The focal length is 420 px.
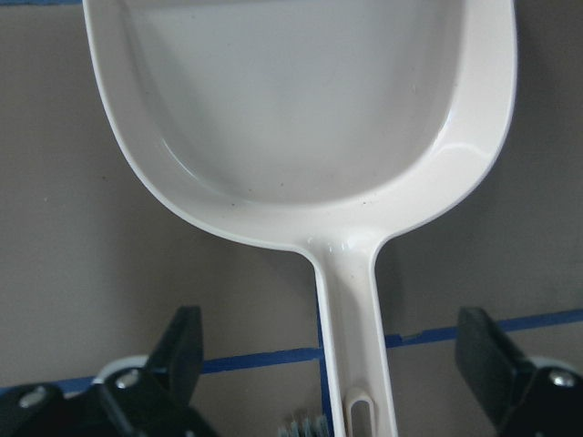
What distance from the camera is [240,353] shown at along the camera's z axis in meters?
0.28

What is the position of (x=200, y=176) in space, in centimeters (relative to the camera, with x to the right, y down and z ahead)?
(-5.9, -2.6, 26.4)

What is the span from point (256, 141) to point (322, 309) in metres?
0.12

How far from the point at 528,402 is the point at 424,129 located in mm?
214

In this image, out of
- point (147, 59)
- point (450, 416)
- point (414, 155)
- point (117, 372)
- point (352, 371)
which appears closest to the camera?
point (117, 372)

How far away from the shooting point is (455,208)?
0.959 ft

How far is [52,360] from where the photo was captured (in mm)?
262

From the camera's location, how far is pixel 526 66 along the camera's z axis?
290mm

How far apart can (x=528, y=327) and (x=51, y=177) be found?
33.7 cm

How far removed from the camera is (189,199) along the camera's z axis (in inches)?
9.82

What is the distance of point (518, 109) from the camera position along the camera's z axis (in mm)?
292

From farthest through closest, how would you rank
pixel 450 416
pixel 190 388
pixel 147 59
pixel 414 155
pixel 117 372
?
pixel 450 416
pixel 414 155
pixel 147 59
pixel 190 388
pixel 117 372

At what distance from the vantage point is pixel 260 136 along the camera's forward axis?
0.27 meters

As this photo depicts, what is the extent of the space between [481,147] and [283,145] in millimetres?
121

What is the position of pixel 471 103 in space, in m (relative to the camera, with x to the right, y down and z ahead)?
(0.111, -0.072, 0.265)

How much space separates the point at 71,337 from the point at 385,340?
205mm

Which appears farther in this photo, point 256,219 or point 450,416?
point 450,416

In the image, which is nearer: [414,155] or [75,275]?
[75,275]

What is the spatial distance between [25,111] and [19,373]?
0.16m

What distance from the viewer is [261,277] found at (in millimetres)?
276

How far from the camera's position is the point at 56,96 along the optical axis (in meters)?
0.24

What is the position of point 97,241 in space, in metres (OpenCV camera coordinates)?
(-0.122, 0.015, 0.259)
